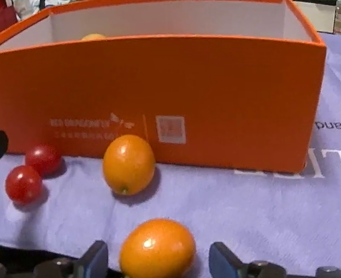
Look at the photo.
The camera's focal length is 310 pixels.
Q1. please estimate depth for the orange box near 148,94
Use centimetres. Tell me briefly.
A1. Estimated at 20.7 cm.

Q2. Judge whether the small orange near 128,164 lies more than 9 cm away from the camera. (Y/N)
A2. Y

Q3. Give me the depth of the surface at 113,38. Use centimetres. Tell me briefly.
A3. Approximately 18.8 cm.

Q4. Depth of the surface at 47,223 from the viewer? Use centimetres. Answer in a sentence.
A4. The depth is 20.3 cm.

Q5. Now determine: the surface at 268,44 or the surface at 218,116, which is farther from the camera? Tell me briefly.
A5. The surface at 218,116, I'd say.

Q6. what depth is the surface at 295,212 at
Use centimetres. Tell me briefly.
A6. Roughly 19.6 cm from the viewpoint.

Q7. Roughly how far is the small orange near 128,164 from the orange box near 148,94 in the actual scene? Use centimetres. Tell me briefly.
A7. Approximately 4.8 cm.

